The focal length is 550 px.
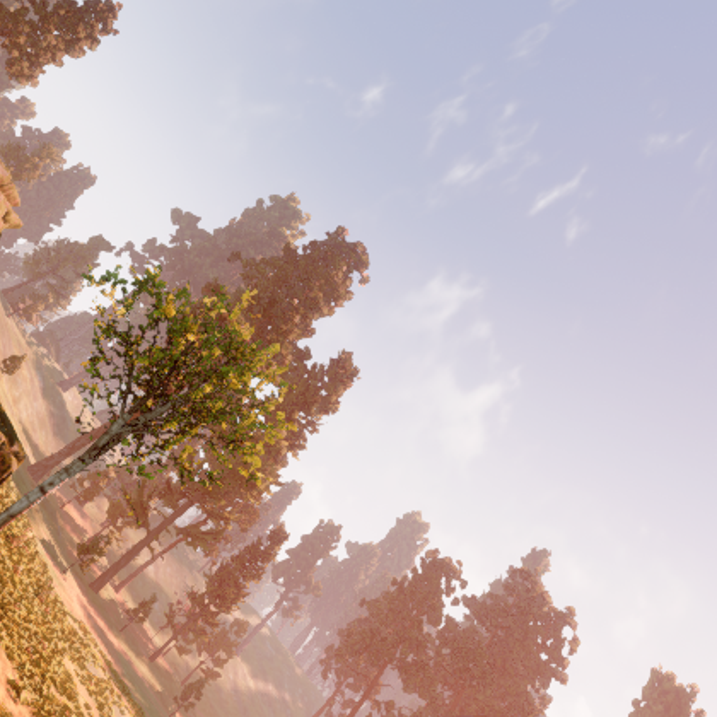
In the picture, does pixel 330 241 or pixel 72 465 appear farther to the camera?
pixel 330 241

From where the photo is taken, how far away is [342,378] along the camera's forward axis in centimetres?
6144

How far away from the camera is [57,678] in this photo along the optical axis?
783 inches

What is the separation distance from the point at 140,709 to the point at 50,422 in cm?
5271

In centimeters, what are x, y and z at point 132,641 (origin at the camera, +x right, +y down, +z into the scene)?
(-2001, 2458, 5132)

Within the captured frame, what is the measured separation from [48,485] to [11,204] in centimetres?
2345

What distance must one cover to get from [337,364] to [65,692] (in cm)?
4373

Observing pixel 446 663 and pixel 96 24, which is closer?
pixel 96 24

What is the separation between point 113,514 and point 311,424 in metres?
23.1

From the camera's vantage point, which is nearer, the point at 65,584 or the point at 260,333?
the point at 65,584

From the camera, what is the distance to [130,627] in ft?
178

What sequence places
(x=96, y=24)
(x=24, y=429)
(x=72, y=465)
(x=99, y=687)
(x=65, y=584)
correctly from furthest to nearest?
1. (x=24, y=429)
2. (x=96, y=24)
3. (x=65, y=584)
4. (x=99, y=687)
5. (x=72, y=465)

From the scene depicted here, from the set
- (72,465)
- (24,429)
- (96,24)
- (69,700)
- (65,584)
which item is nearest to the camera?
(72,465)

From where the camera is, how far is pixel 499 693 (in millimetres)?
66290

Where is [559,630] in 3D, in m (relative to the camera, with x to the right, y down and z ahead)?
(24.71, 32.88, 70.59)

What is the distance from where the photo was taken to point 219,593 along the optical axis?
180 ft

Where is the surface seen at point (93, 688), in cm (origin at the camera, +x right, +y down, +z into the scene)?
(-1167, 1430, 2572)

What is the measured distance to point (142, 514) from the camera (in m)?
51.2

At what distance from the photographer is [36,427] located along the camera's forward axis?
6923cm

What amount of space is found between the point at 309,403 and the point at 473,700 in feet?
122

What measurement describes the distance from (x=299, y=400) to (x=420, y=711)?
34318 mm

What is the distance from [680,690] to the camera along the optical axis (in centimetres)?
7555

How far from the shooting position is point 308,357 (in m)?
59.1
